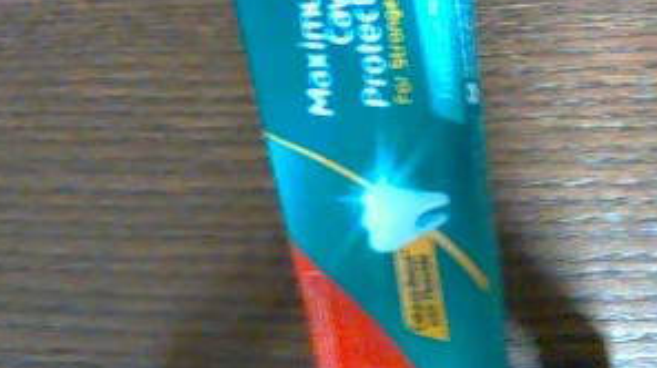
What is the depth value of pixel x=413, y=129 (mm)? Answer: Approx. 87 mm.
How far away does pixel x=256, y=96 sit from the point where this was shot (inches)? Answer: Approx. 3.7 in.
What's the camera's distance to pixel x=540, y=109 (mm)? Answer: Approx. 97 mm.
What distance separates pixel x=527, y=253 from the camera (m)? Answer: Approx. 0.098 m.
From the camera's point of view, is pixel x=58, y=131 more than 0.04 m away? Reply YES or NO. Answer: YES.
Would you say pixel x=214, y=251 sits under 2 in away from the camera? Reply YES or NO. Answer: NO.
